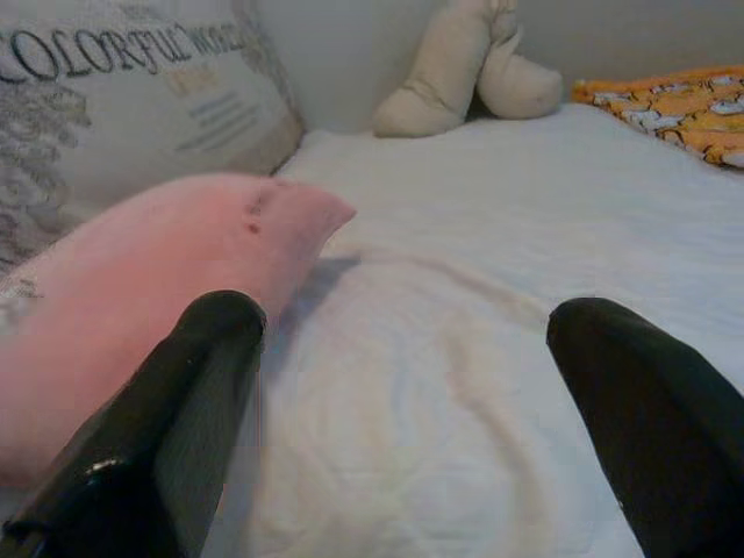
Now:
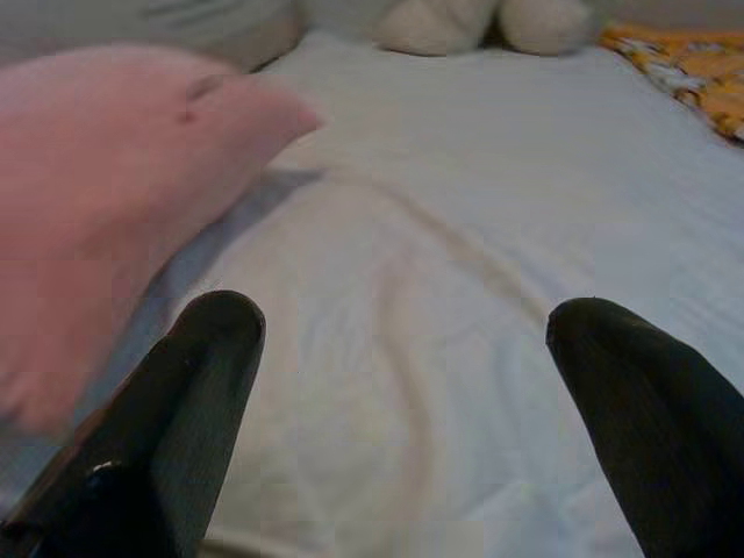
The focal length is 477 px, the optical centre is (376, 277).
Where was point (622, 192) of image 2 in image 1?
[635, 228]
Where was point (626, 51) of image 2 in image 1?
[600, 103]
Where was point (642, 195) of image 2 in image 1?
[654, 228]
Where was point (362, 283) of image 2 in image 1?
[425, 347]
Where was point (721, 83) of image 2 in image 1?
[696, 117]
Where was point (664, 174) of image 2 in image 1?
[668, 206]
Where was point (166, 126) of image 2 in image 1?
[241, 238]
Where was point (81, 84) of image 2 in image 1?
[166, 215]
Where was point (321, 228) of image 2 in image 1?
[374, 305]
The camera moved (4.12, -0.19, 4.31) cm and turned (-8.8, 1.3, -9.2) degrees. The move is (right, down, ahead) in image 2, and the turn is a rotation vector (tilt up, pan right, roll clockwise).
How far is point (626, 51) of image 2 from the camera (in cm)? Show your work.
Same point in image 1: (600, 103)
Lens distortion: small
Without the rotation = (600, 103) rotated by (8.8, -1.3, 9.2) degrees = (633, 58)
Disparity in x = 633 - 626 = 7 px, too small to triangulate
Estimated depth ≈ 106.0 cm
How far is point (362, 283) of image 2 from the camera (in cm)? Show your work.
Same point in image 1: (425, 347)
Lens distortion: small
Without the rotation = (425, 347) rotated by (8.8, -1.3, 9.2) degrees = (408, 279)
Disparity in x = 408 - 362 = 46 px
Pixels from centre = 408 - 376 = 32 px
Depth = (focal length × move right - pixels from centre × move ahead) / disparity = (477 × 4.12 - 32 × 4.31) / 46 = (1965.24 - 137.92) / 46 = 1827.32 / 46 = 39.7 cm
